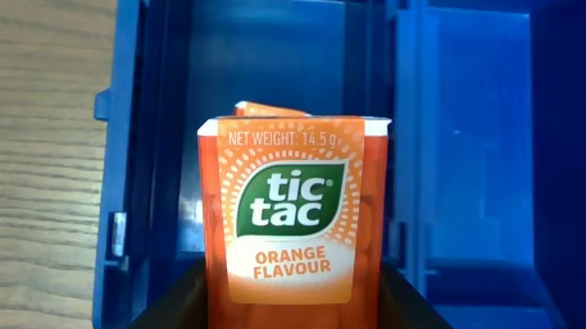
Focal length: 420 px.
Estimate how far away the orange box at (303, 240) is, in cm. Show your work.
Actual size ≈ 3.5 cm
Edges: (205, 240), (381, 240)
Size in pixels = 381 − 205 = 176 px
Depth = focal length × actual size / size in pixels = 420 × 3.5 / 176 = 8.4 cm
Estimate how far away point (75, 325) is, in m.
0.196
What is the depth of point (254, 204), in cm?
8.0
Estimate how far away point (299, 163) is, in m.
0.081
